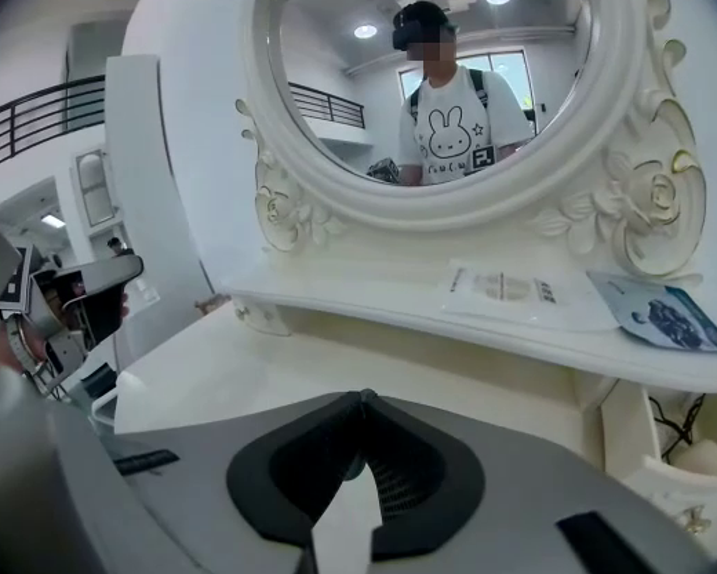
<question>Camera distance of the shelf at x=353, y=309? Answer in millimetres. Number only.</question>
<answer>200</answer>
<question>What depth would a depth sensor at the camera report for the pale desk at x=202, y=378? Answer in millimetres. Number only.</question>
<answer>264</answer>
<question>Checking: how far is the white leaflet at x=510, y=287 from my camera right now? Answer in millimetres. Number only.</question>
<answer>165</answer>
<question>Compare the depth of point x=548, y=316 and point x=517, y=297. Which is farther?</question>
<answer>point x=517, y=297</answer>
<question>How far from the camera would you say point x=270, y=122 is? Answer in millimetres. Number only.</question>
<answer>262</answer>
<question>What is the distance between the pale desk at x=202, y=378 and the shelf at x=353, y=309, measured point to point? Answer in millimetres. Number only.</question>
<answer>274</answer>
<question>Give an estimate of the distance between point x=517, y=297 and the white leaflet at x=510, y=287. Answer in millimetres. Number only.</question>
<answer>17</answer>
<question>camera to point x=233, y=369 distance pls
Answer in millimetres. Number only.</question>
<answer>276</answer>
